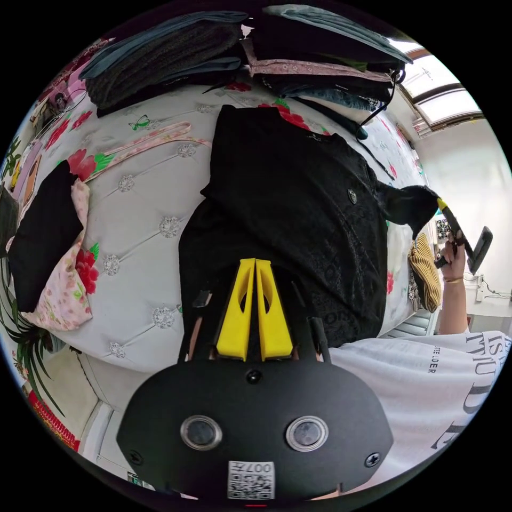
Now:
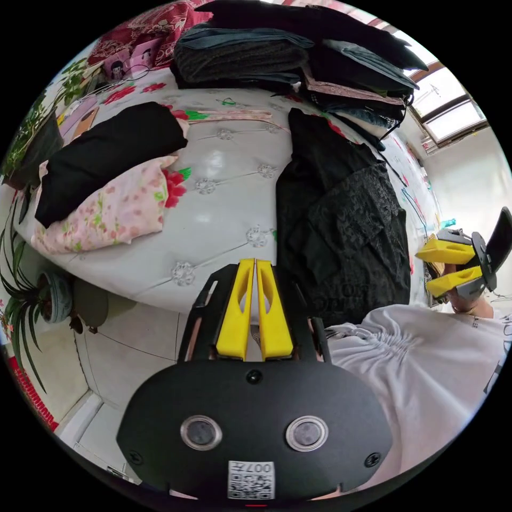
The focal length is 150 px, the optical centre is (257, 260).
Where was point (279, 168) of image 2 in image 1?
[185, 217]
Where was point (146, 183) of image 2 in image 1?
[64, 288]
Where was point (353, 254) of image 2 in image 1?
hidden
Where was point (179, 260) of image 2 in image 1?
[111, 340]
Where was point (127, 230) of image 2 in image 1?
[71, 323]
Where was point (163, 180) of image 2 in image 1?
[75, 276]
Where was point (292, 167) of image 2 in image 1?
[198, 216]
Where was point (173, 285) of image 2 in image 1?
[115, 357]
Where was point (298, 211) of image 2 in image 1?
[208, 277]
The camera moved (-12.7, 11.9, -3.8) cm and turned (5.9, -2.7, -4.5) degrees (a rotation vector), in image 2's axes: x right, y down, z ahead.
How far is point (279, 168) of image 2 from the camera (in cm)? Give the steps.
In image 1: (185, 217)
Lens distortion: too large to triangulate
Estimated depth ≈ 24.4 cm
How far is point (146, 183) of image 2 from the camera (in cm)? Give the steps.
In image 1: (64, 288)
Lens distortion: too large to triangulate
Estimated depth ≈ 13.8 cm
